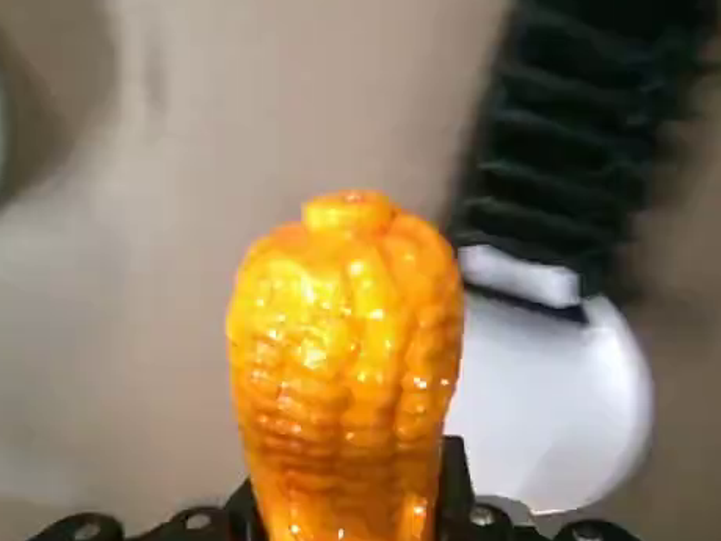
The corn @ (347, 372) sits 114 millimeters from the camera.
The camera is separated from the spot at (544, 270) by 413 millimeters.
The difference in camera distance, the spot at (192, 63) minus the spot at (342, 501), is 290 millimeters.
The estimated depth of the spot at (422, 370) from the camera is 117 millimeters.
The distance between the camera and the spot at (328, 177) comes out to 443 millimeters.
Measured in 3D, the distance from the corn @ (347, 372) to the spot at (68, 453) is 576 millimeters.
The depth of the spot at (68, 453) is 598 millimeters.
